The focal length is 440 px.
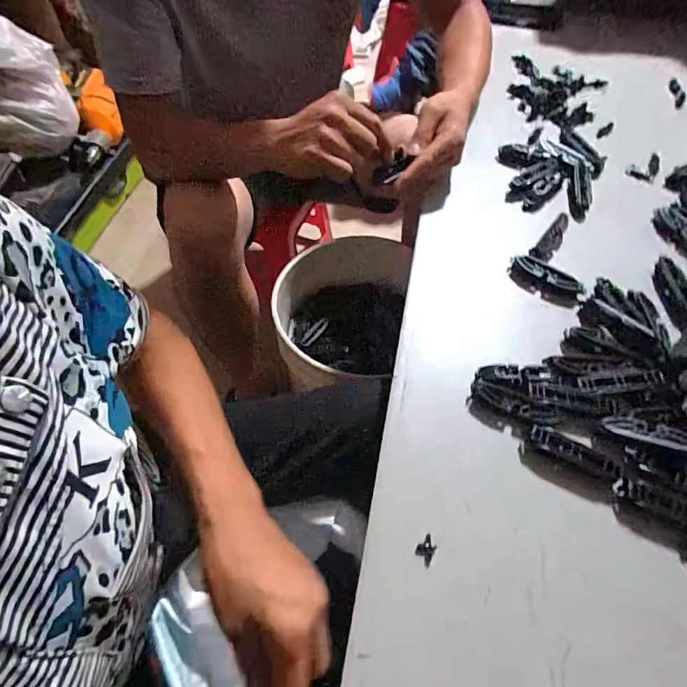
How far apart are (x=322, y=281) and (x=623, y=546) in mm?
630

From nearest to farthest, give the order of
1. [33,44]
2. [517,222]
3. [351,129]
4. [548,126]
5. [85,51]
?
[351,129] → [517,222] → [548,126] → [33,44] → [85,51]

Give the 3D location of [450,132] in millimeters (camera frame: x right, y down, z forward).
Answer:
(130, -255, 533)

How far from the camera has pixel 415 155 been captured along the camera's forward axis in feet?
1.72

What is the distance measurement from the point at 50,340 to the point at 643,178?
27.72 inches

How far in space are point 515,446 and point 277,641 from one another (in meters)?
0.24

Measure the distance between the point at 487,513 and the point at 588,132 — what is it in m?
0.59

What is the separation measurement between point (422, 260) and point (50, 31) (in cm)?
162.2

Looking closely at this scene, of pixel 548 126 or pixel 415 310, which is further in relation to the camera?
pixel 548 126

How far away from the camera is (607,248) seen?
0.52 meters

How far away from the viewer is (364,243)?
81.8cm

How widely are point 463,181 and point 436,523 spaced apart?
42.6 centimetres

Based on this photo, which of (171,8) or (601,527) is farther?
(171,8)

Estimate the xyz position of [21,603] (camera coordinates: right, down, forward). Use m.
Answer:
(-0.140, 0.113, 0.191)

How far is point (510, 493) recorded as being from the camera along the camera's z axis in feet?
1.20

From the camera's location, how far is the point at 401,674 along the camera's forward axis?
299mm

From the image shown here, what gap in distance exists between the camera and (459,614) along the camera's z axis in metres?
0.32

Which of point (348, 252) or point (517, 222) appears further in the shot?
point (348, 252)

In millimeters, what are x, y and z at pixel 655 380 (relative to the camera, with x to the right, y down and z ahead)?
(279, 34, 394)

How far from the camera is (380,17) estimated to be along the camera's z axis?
182.2cm

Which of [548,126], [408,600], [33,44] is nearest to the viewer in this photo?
[408,600]

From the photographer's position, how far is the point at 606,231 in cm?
53.6

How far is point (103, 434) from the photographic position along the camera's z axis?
0.23 meters
